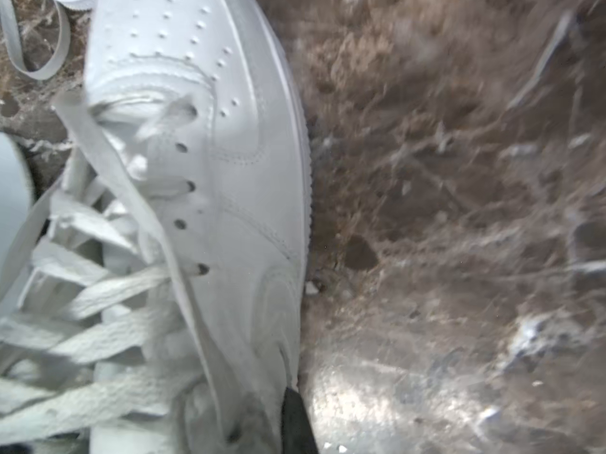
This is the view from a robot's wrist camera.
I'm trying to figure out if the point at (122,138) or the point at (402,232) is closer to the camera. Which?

The point at (122,138)

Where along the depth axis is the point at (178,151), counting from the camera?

99 millimeters

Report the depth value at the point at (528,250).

157 millimeters

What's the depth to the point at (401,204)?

164 millimeters

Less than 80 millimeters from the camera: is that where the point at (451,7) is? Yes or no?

No

